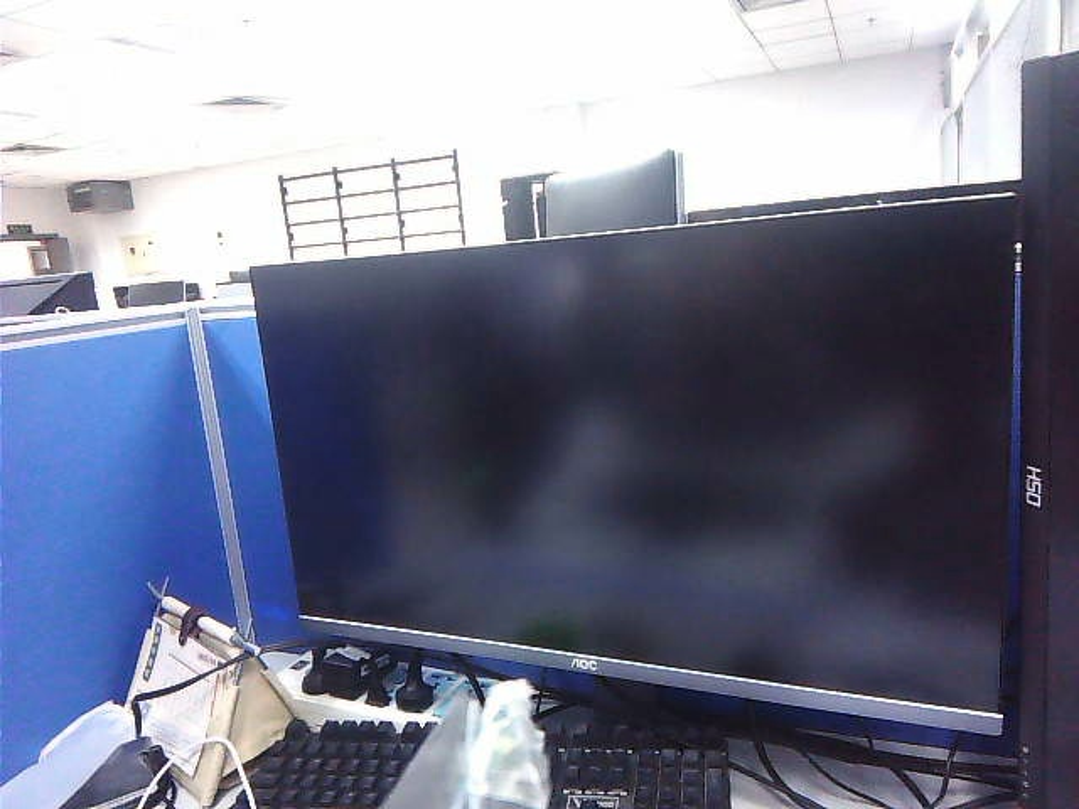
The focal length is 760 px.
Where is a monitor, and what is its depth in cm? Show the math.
Pixel: (658, 457)
Endpoints: (277, 441), (1009, 456)
Apparent size = √((1009 − 277)² + (456 − 441)²) = 732 px
Actual size ≈ 60.9 cm
Distance = focal length × actual size ÷ apparent size = 760 × 60.9 ÷ 732 = 63.2 cm
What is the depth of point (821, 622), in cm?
57.0
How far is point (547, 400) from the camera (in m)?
0.623
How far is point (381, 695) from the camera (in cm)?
81.0
